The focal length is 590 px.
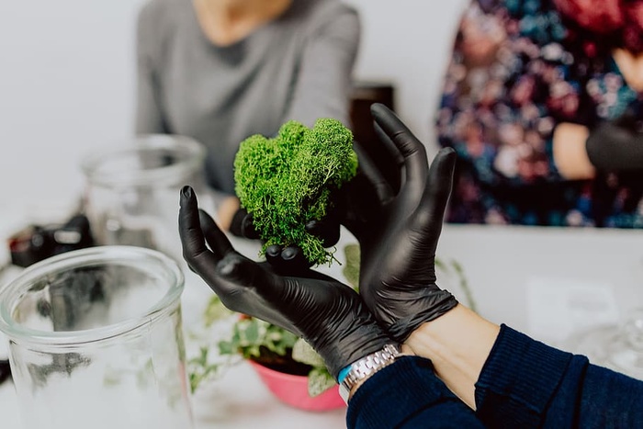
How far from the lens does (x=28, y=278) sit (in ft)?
2.12

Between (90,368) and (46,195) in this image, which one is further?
(46,195)

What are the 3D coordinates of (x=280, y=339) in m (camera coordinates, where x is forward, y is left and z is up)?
(0.72, 0.05, -0.15)

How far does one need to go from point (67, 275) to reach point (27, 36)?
1650 millimetres

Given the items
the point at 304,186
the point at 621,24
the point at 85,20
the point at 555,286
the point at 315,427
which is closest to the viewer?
the point at 304,186

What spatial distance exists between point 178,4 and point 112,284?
0.98 meters

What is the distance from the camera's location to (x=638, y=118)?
1.42 metres

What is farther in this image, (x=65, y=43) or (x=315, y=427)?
(x=65, y=43)

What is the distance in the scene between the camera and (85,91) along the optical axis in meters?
2.10

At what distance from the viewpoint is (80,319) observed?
73cm

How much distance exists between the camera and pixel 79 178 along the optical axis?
2234 mm

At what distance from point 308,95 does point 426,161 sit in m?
0.61

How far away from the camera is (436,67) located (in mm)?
1931

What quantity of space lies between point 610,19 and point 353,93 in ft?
2.35

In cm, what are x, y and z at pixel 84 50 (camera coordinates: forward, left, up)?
(205, 82, 57)

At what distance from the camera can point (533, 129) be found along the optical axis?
4.79ft

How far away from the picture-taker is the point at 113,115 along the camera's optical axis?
2143mm

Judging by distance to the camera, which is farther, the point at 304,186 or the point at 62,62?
the point at 62,62

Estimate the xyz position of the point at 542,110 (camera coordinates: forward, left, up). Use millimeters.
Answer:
(1472, -547, 257)

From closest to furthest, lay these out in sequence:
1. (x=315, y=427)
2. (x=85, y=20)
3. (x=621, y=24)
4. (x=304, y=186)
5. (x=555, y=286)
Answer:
1. (x=304, y=186)
2. (x=315, y=427)
3. (x=555, y=286)
4. (x=621, y=24)
5. (x=85, y=20)

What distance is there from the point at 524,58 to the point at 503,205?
0.37 metres

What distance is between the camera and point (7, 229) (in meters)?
1.18

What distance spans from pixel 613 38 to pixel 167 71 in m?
1.09
